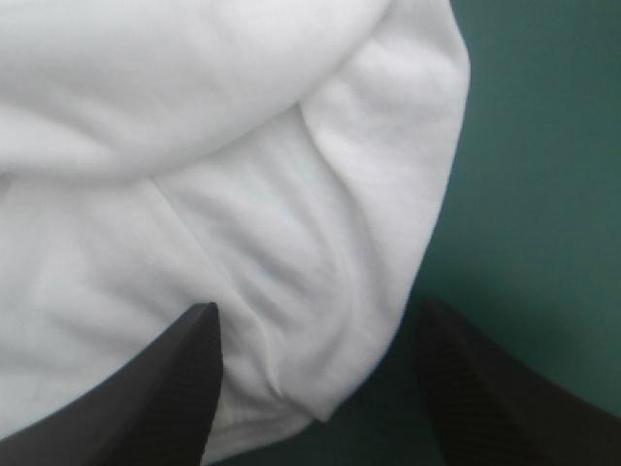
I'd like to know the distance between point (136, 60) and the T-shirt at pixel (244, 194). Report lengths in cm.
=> 3.9
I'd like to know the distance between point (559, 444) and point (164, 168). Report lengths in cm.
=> 9.7
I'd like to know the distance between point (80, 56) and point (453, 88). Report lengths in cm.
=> 8.5
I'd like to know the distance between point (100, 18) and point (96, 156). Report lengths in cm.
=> 3.2
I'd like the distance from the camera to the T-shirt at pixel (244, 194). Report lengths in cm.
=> 11.7
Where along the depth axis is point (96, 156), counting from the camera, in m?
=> 0.118
